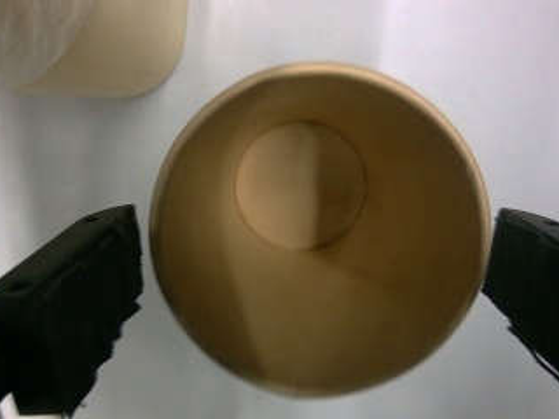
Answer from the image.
depth reading for the surface at (89,351) = 6.9 cm
larger camera distance the surface at (110,337) or the surface at (486,341) = the surface at (486,341)
depth difference (the surface at (35,196) farther than the surface at (290,295)) = 3.7 cm
the cup seen at (318,229) depth estimate = 15.7 cm
